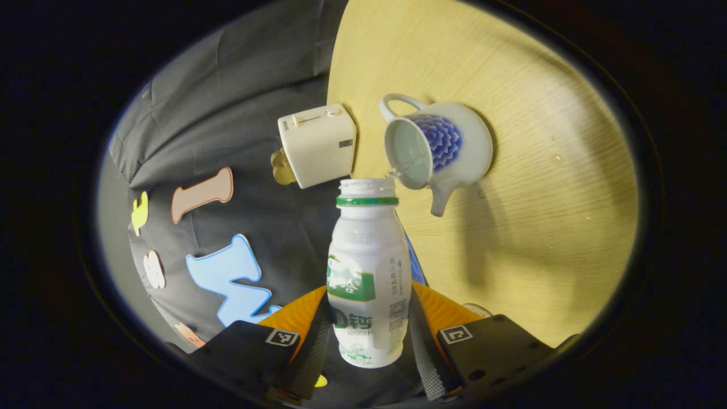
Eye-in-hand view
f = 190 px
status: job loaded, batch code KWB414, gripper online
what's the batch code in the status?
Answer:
it's KWB414
Compute the depth of the point at (355, 252) in camera coordinates. Use millimeters.
Answer:
about 90 millimetres
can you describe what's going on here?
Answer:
a gripper is holding a white plastic bottle with a green ring at its neck, next to a tilted white-and-blue pot with an open top. a small white toaster sits nearby. the surface is part pale wood and part dark cloth, with some colorful flat shapes and letters on the cloth.
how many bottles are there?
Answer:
there's just one bottle.
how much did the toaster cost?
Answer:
can't tell from the photo
